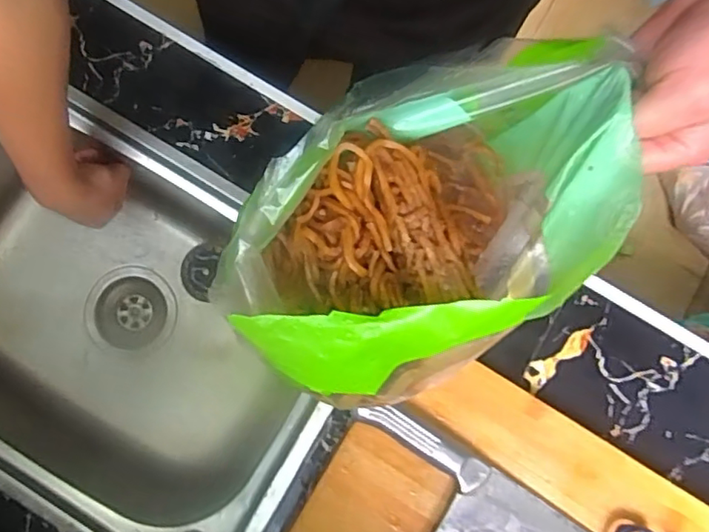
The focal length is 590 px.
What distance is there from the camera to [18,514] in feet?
1.58

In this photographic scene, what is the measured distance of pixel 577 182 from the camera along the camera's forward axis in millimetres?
357

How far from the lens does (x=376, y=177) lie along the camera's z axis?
36.8 cm

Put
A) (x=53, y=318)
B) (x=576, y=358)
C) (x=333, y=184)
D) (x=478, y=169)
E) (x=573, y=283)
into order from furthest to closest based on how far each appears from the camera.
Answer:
(x=53, y=318) → (x=576, y=358) → (x=478, y=169) → (x=333, y=184) → (x=573, y=283)

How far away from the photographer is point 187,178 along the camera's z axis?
1.770ft

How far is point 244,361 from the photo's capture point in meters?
0.68

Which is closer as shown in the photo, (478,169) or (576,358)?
(478,169)

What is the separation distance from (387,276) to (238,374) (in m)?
0.36

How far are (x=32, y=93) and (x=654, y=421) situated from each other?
589 mm

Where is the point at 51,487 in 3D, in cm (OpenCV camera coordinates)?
(-27.0, 19.4, 50.0)

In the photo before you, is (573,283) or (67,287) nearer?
(573,283)

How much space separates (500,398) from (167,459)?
0.36 meters

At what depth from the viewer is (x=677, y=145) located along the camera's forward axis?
13.85 inches

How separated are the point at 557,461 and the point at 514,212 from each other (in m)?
0.24

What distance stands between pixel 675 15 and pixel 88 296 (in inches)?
23.93

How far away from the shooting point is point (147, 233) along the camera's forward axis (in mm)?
673

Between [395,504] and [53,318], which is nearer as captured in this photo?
[395,504]

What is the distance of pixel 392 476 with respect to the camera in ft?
1.72

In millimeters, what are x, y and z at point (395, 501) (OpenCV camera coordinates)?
(28, 195, 522)

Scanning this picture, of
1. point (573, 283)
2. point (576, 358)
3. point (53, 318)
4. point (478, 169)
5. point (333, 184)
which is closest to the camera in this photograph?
point (573, 283)

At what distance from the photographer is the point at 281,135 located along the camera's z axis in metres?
0.56

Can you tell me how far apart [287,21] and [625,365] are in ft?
1.45

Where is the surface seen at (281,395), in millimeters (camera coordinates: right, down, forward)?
(-88, 143, 670)
